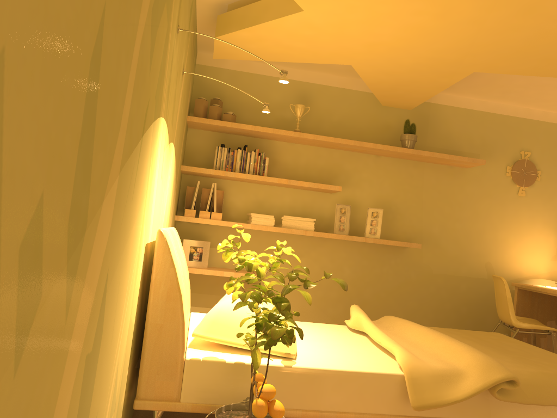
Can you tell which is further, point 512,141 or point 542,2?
point 512,141

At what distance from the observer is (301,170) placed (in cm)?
429

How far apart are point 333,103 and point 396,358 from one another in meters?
2.70

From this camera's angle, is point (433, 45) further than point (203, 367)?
Yes

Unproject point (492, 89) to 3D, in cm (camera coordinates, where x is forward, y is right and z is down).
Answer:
(426, 189, -105)

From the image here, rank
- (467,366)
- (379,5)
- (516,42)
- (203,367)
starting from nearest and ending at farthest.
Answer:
(203,367), (467,366), (379,5), (516,42)

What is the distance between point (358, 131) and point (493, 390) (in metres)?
2.77

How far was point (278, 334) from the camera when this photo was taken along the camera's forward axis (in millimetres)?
1302

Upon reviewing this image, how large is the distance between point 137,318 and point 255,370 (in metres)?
0.55

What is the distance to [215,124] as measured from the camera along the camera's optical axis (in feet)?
12.7

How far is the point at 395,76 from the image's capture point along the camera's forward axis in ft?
11.5

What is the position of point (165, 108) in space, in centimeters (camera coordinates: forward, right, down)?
(204, -48, -43)

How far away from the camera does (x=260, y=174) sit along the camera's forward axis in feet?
13.1

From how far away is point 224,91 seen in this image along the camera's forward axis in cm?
420

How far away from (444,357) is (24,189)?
2.20m

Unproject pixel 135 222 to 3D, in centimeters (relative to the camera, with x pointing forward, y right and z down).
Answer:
(155, -46, 4)

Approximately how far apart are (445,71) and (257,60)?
1.31 meters

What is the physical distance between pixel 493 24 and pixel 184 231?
2753mm

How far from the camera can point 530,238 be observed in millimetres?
4628

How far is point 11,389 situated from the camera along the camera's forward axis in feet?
1.97

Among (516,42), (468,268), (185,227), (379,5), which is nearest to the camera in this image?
(379,5)

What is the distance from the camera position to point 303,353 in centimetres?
226
